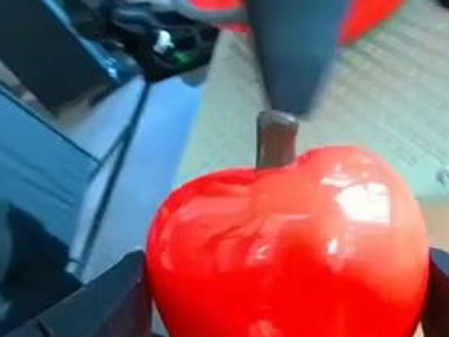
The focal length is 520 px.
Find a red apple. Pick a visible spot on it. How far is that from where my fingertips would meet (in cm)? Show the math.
Where the fingertips would meet: pixel (294, 269), depth ≈ 10.9 cm
Red apple: pixel (285, 286), depth ≈ 8.4 cm
Forward = object depth − fingertip depth = 8.4 − 10.9 = -2.5 cm
Right of the fingertips ≈ -0.4 cm
Down from the fingertips ≈ -0.2 cm
Straight-line distance = √(forward² + right² + down²) = √((-2.5)² + (-0.4)² + (-0.2)²) = 2.5 cm
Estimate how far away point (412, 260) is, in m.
0.087
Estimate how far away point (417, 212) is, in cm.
9.4
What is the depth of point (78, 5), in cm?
69.0
